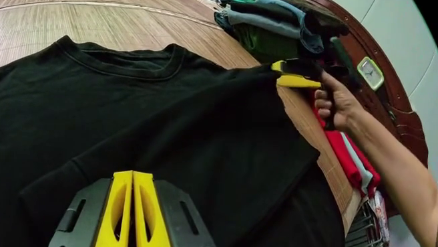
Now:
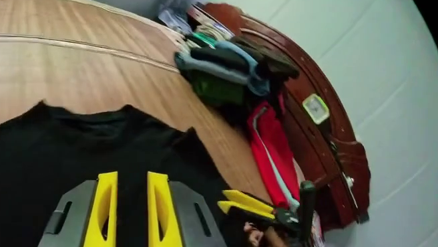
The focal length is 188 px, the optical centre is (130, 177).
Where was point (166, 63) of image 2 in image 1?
[208, 22]
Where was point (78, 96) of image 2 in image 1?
[111, 40]
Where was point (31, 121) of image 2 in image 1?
[51, 56]
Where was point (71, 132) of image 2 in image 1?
[103, 63]
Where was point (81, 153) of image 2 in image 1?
[116, 84]
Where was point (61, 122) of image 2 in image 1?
[90, 55]
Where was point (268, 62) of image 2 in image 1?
[316, 16]
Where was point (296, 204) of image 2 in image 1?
[369, 176]
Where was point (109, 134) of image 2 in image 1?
[152, 69]
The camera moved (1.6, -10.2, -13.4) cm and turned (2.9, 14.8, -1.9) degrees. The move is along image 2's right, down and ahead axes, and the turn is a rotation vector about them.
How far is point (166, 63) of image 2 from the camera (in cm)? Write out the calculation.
Match in image 1: (208, 22)
Lens distortion: too large to triangulate
Depth ≈ 109.0 cm
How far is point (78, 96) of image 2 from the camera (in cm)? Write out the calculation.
Match in image 1: (111, 40)
Lens distortion: too large to triangulate
Depth ≈ 56.3 cm
